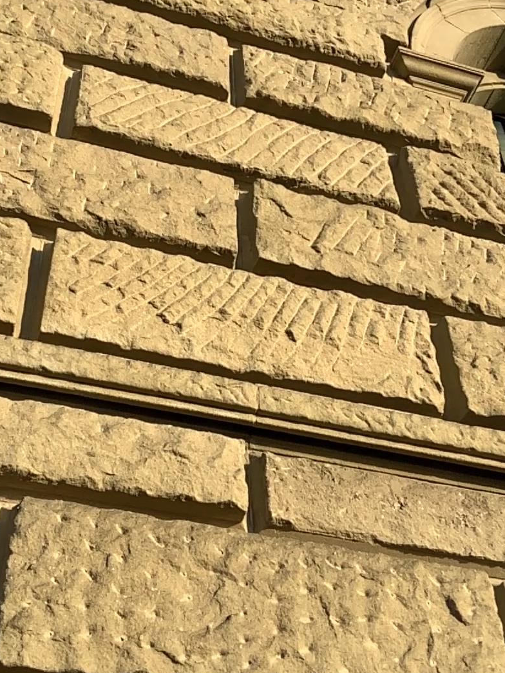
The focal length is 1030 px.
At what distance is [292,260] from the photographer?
3455mm

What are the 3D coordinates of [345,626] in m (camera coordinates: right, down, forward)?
(0.22, 0.70, 2.48)

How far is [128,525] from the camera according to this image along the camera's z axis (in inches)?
97.9

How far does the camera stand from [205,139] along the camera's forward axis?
3.81 meters

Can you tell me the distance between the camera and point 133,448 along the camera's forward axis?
2661mm

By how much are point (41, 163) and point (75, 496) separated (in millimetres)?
1344

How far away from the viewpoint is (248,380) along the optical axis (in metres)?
3.01

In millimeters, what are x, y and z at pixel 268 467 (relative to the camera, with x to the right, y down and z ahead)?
(45, 363, 2856)

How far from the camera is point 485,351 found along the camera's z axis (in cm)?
343

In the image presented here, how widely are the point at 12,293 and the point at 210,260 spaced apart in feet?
2.23

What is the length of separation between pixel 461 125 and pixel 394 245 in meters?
1.02

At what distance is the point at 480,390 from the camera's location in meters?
3.28

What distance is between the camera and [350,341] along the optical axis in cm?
326

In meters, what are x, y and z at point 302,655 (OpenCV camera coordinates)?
(0.12, 0.74, 2.39)

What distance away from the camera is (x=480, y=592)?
2.70 m
